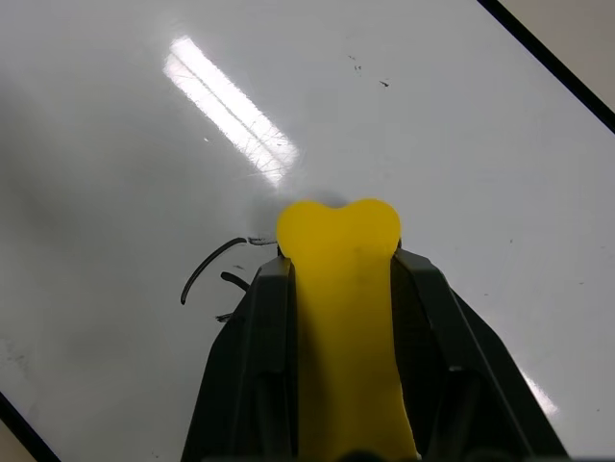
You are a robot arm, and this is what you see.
larger camera distance the spot at pixel column 240, row 189 or the yellow eraser near column 341, row 290 ... the spot at pixel column 240, row 189
estimated depth of the board near column 461, row 144 ... 111mm
true distance the yellow eraser near column 341, row 290 to the board near column 461, row 144 ... 60mm
true distance the spot at pixel column 240, row 189 to the spot at pixel column 78, row 407 ... 75mm
farthest of the spot at pixel column 398, row 390 and the spot at pixel column 92, row 263 ... the spot at pixel column 92, row 263
